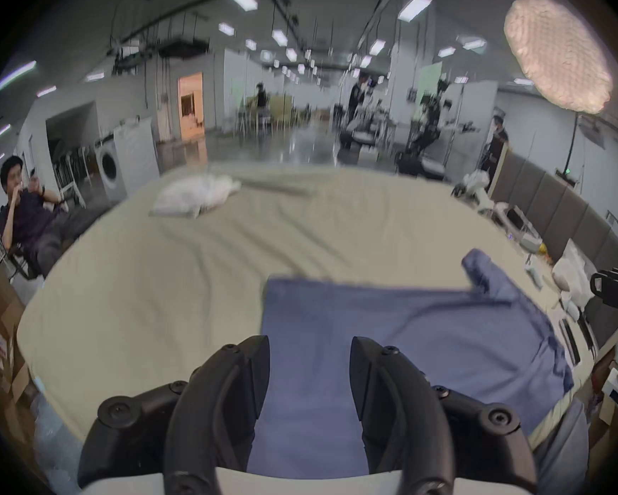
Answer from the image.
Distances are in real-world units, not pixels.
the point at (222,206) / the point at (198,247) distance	19.1 centimetres.
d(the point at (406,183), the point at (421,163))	181.9 centimetres.
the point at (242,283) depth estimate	33.1 centimetres.
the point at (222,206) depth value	54.6 centimetres.
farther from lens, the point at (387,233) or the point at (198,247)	The point at (387,233).
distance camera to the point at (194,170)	86.1 centimetres.
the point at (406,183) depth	84.6 centimetres.
